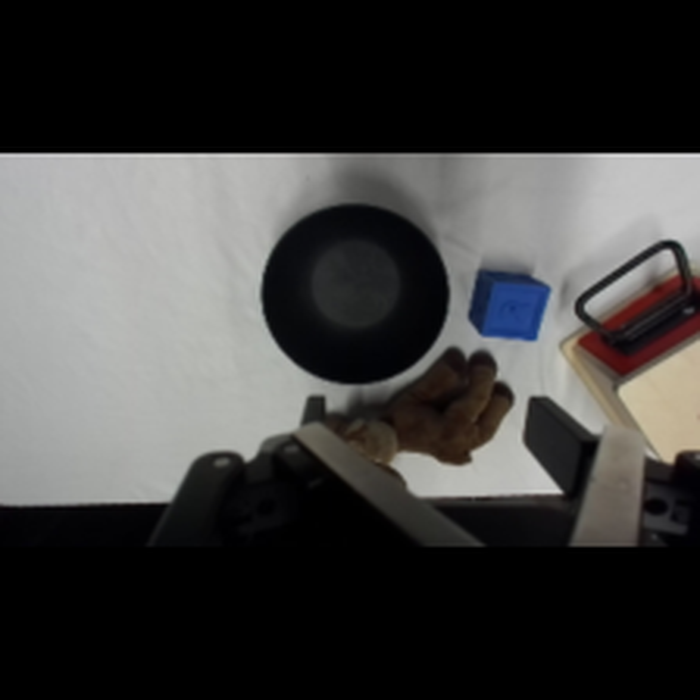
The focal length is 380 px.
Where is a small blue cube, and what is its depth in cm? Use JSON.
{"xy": [504, 304], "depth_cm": 36.1}
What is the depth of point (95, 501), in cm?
53.7
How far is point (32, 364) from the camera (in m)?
0.457
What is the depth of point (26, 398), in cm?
47.6
